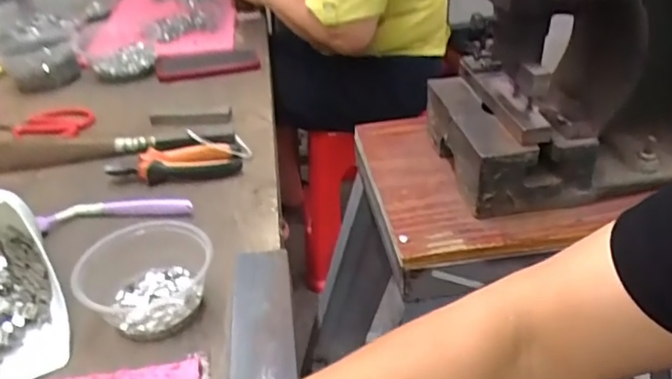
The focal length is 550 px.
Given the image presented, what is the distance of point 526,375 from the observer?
34.0 cm

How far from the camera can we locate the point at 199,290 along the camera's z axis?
463 mm

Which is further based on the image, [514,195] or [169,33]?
[169,33]

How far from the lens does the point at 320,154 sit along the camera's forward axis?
143.9cm

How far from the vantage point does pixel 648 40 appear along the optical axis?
592 millimetres

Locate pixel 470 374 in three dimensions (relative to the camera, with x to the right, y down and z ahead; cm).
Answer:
(7.7, 10.6, 31.8)

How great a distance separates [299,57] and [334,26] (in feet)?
0.447

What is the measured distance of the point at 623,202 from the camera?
1.985 ft

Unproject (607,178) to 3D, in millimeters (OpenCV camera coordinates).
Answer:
(297, -12, 605)

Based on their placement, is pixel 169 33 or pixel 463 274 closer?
pixel 463 274

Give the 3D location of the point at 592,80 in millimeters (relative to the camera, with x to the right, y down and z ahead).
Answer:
(308, -131, 664)

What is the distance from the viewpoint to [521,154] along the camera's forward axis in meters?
0.572

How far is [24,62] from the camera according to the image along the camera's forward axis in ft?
2.863

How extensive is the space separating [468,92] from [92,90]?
1.934ft

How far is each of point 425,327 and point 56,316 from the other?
0.313 meters

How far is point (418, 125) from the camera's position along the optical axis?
796 mm

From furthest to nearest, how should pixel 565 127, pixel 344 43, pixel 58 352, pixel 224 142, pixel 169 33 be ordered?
pixel 344 43 → pixel 169 33 → pixel 224 142 → pixel 565 127 → pixel 58 352

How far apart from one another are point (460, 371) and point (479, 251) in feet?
0.891

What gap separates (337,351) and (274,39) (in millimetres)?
663

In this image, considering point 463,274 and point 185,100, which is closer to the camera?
point 463,274

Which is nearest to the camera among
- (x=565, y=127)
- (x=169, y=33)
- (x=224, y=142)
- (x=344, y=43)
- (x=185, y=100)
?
(x=565, y=127)

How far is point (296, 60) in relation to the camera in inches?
46.99

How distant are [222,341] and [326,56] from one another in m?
0.857
